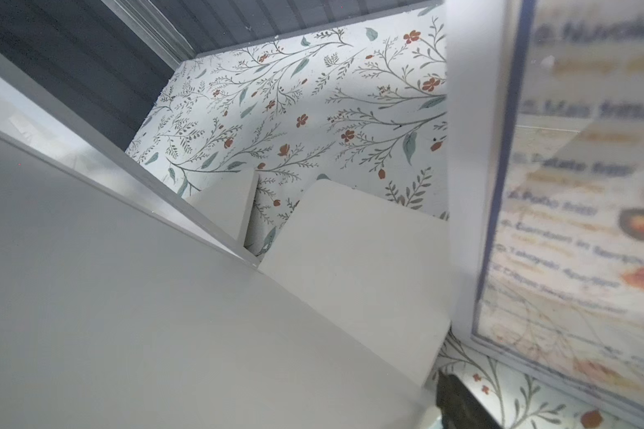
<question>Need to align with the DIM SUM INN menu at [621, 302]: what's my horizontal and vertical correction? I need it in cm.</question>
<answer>8.0 cm right, 3.3 cm up</answer>
